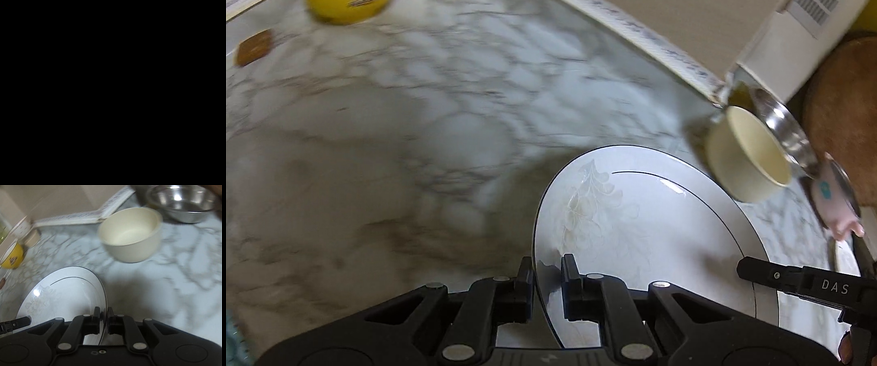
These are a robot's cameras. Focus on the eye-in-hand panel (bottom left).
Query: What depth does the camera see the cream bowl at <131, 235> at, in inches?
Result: Its depth is about 10.3 inches.
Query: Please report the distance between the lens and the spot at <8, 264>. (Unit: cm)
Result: I'd estimate 39.3 centimetres.
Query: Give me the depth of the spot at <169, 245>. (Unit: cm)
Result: The spot at <169, 245> sits about 22.7 centimetres away.
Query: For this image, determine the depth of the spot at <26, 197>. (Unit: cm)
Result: Maybe 31.5 centimetres.
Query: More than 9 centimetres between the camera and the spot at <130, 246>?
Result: yep
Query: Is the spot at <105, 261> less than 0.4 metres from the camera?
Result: yep
